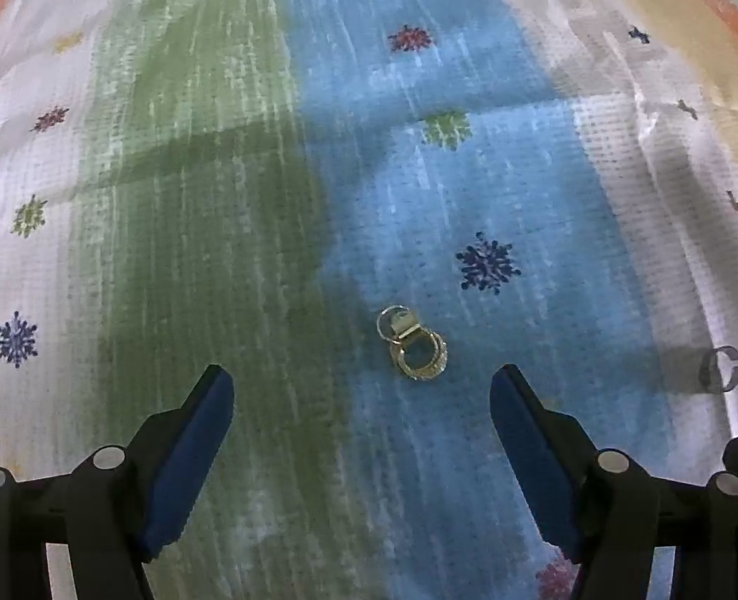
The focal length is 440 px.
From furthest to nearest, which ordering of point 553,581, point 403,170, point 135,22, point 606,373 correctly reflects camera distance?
point 135,22 → point 403,170 → point 606,373 → point 553,581

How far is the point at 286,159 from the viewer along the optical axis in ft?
0.535

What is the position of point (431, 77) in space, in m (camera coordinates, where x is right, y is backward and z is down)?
(0.028, -0.175, -0.097)

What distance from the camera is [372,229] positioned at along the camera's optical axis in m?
0.156

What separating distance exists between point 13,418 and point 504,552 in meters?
0.184

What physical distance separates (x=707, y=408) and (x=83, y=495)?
0.652 feet

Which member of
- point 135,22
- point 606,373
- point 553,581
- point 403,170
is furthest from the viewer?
point 135,22

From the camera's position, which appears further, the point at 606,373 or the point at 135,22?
the point at 135,22

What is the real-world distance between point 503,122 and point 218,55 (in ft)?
0.446

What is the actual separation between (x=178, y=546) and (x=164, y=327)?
0.076 m

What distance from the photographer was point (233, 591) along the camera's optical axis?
0.377 feet

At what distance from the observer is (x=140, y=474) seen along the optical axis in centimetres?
7.0

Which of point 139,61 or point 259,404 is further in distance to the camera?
point 139,61

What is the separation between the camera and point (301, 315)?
0.148 metres

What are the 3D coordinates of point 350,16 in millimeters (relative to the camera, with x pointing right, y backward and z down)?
(-9, -186, -140)

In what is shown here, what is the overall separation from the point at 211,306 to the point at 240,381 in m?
0.028

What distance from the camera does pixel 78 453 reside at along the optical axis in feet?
0.410

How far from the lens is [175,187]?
159mm

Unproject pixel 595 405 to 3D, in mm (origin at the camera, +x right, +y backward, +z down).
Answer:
(79, -138, 38)

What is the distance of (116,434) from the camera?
0.129 m

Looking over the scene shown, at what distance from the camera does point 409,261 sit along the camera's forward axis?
15.3cm

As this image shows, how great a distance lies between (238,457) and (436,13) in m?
0.218

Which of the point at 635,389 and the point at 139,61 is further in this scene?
the point at 139,61
